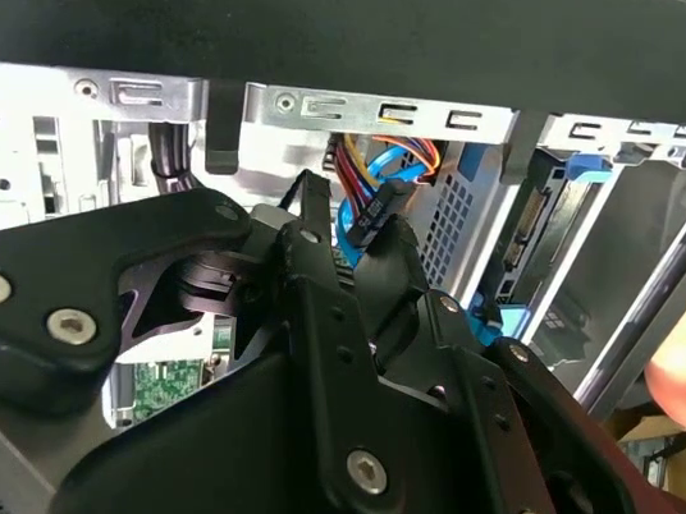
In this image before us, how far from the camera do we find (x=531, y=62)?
0.14 meters

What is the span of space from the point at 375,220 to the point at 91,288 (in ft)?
0.31

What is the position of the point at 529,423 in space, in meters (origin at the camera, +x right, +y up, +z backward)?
(0.039, -0.035, -0.109)

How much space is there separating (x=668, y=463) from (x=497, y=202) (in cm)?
304.6

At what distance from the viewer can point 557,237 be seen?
0.723 feet

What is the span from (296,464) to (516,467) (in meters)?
0.04

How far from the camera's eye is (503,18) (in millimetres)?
134

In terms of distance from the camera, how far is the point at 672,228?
23.5 centimetres

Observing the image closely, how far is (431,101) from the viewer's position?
14.5 centimetres

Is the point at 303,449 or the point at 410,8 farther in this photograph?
the point at 410,8

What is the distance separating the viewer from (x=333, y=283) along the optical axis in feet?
0.35

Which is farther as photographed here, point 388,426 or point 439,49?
point 439,49

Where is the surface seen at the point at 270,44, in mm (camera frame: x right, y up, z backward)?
(-17, 51, -119)

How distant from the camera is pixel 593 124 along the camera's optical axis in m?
0.17

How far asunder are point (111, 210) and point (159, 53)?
0.140 feet

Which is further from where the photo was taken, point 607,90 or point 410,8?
point 607,90

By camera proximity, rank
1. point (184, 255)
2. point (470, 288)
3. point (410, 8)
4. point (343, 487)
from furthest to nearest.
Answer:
point (470, 288), point (410, 8), point (184, 255), point (343, 487)

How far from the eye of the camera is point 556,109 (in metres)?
0.16

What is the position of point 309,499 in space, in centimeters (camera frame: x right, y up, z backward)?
(-0.4, -3.1, -6.4)

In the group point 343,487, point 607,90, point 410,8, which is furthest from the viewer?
point 607,90

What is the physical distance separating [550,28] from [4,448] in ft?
0.51

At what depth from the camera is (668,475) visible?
2611 mm

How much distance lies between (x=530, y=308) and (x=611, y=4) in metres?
0.14
